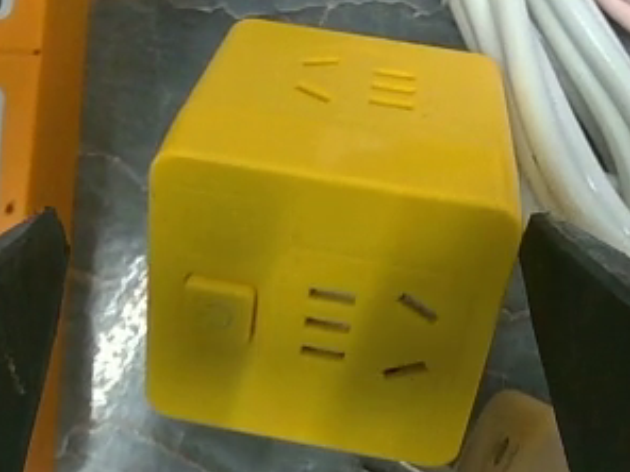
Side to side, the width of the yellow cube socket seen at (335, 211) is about 0.06 m.
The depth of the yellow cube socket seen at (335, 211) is 0.13 m.
